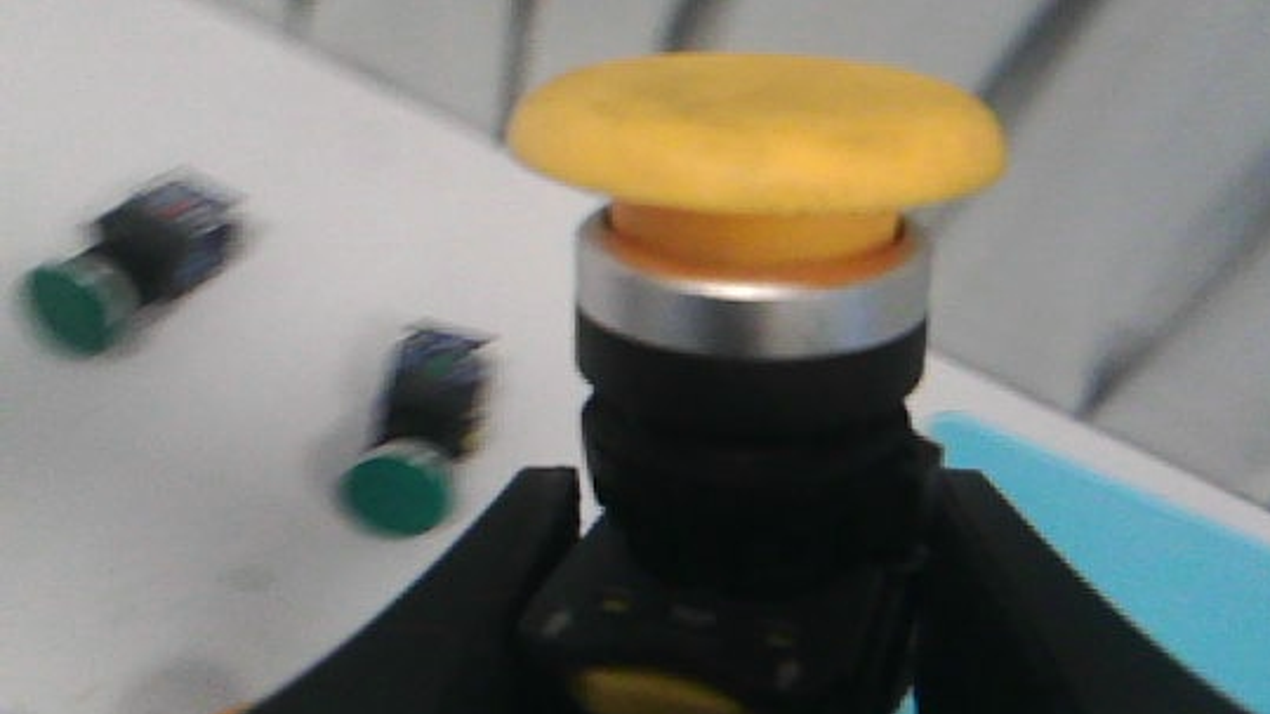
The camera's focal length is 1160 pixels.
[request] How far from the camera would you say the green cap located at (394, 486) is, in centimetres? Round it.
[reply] I'd say 42 cm.
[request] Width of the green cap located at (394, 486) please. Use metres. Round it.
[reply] My estimate is 0.04 m.
